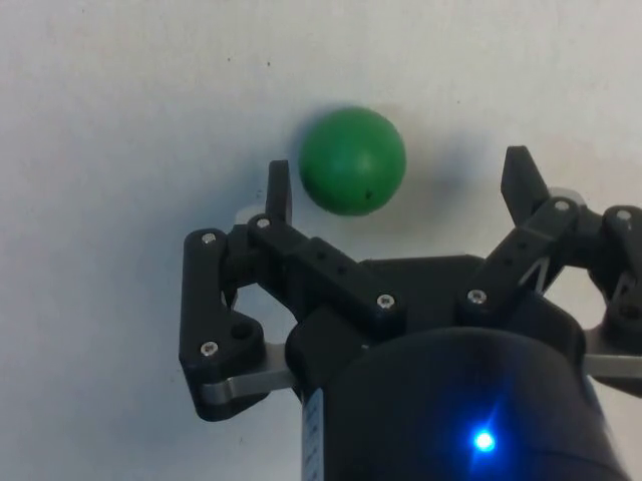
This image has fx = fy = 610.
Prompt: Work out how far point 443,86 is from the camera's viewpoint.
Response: ~25.6 centimeters

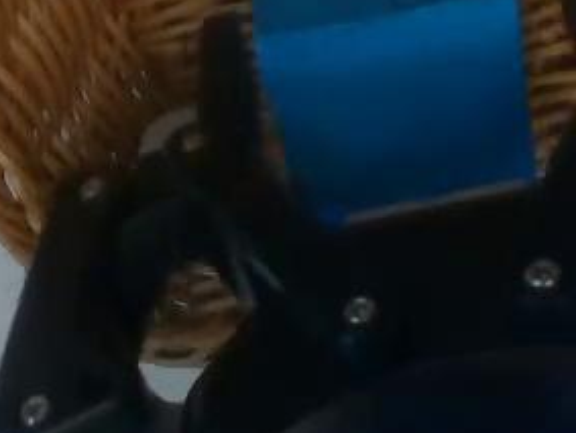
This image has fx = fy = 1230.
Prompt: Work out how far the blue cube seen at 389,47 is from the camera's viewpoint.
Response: ~22.9 centimeters

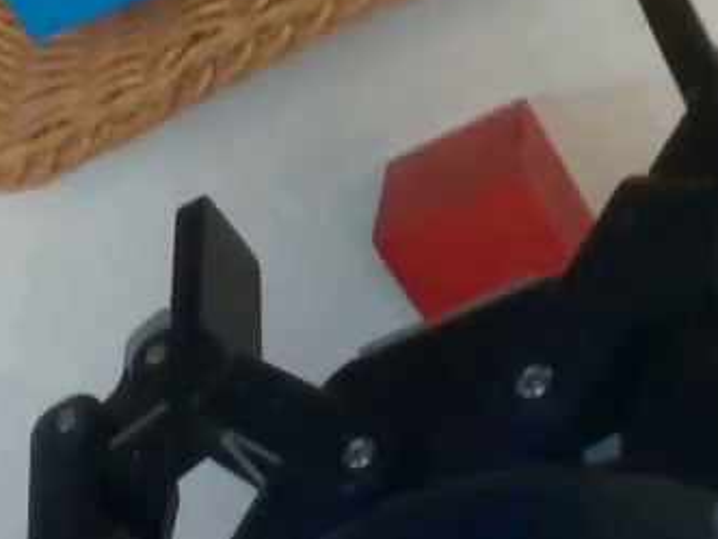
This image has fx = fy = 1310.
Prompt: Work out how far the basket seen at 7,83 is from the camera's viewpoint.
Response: ~39.0 centimeters

